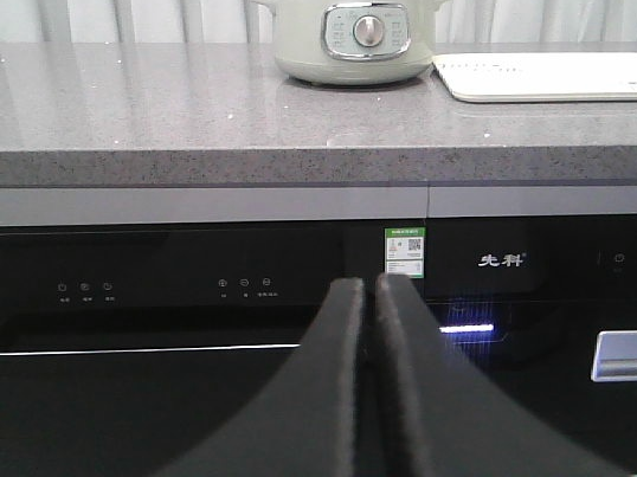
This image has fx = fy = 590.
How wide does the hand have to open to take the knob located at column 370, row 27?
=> My estimate is 4 cm.
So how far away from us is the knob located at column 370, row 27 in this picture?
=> The knob located at column 370, row 27 sits about 76 cm away.
